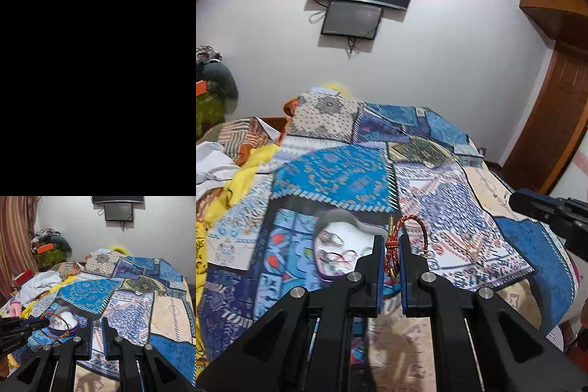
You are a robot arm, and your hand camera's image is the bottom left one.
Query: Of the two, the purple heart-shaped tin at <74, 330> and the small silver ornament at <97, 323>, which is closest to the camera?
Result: purple heart-shaped tin
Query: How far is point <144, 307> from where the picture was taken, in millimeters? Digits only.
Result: 270
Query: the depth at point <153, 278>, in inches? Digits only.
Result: 19.8
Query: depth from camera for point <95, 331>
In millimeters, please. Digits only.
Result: 227
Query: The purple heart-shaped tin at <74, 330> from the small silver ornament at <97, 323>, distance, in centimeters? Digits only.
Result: 7.6
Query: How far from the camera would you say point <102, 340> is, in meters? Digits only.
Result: 0.208
